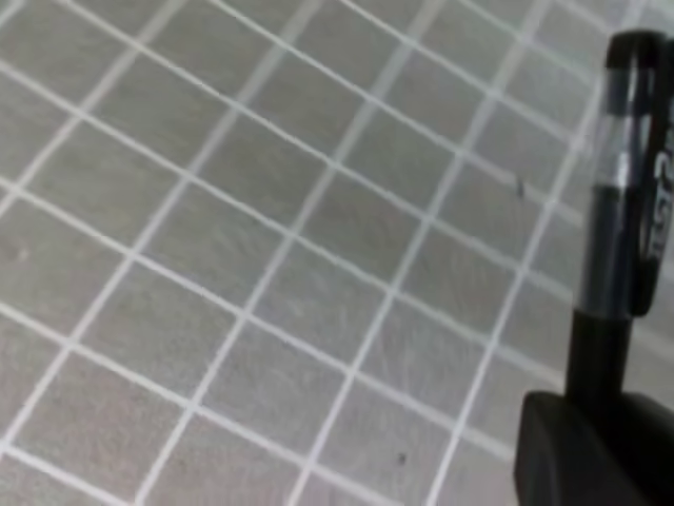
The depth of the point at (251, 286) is 25.6 cm.
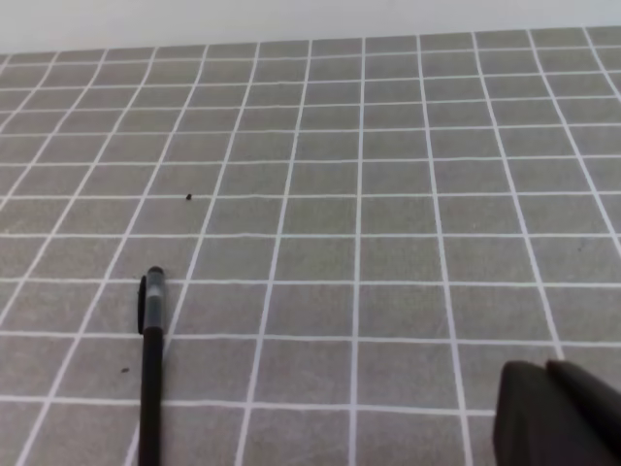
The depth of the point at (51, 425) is 28.5 cm.
